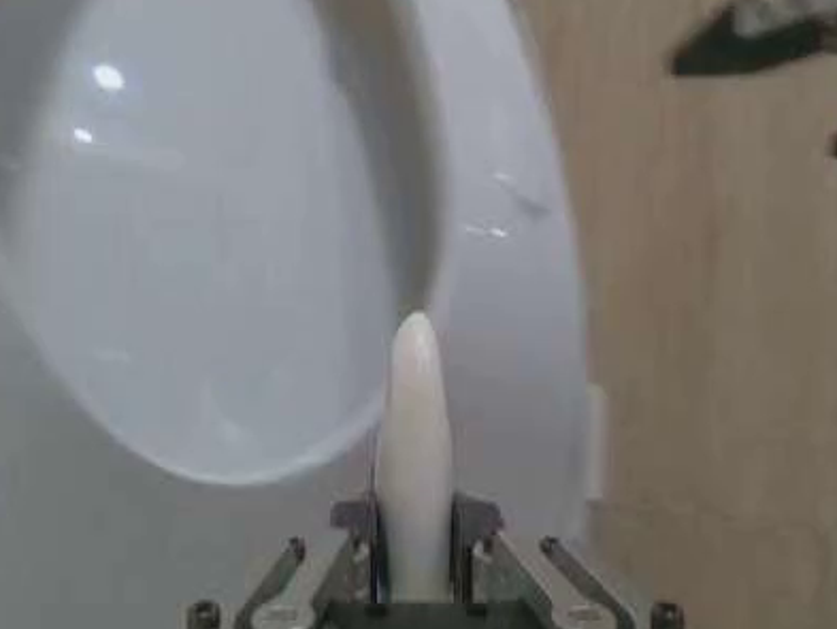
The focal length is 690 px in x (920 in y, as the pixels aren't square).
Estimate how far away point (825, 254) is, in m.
0.541
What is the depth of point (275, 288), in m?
0.356
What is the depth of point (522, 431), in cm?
32.6
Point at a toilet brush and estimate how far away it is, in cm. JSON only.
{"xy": [414, 444], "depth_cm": 18.6}
